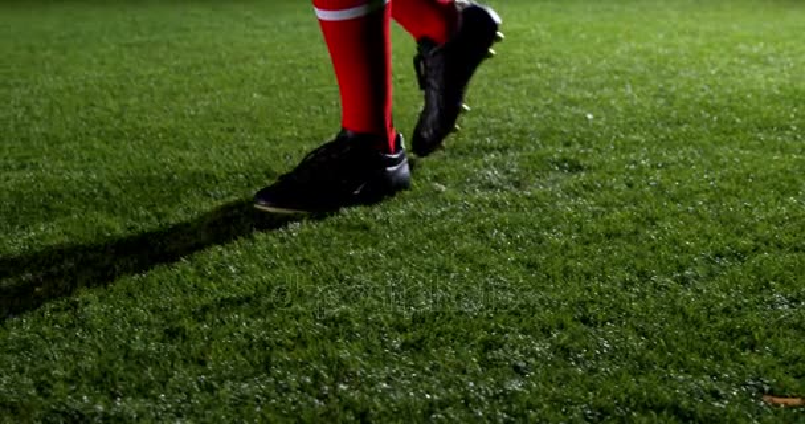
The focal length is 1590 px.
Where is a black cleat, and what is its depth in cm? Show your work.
Position in the image: (339, 176)
Edges: (254, 202), (405, 157)
Size in the image = √((405 − 254)² + (202 − 157)²) = 158 px
Actual size ≈ 27.0 cm
Depth = focal length × actual size / size in the image = 1590 × 27.0 / 158 = 271.7 cm
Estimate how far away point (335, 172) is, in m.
2.723
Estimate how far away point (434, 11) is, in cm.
295.0
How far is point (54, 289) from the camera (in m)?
2.406
